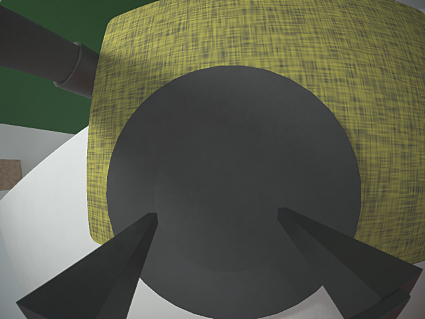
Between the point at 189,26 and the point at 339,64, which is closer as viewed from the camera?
the point at 339,64

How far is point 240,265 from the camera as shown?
188 mm

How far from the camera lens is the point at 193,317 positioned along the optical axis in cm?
20.4

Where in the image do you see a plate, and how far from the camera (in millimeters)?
(232,188), 193 millimeters

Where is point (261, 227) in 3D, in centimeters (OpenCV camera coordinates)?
(4.9, 6.7, 18.5)

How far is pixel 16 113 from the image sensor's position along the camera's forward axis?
0.51 metres

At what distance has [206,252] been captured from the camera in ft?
0.65

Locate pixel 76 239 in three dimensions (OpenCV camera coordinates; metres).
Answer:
(-0.225, 0.136, 0.257)

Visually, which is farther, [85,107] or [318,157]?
[85,107]

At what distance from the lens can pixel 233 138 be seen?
0.20 meters

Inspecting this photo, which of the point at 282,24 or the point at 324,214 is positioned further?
the point at 282,24

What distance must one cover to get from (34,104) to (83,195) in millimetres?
646

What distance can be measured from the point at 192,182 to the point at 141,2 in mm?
497

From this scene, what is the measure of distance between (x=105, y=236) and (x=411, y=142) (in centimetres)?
41.2

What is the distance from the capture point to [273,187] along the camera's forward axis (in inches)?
7.23

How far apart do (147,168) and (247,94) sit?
0.13m

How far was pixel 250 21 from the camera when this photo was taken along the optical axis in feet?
0.64

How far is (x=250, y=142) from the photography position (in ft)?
0.62
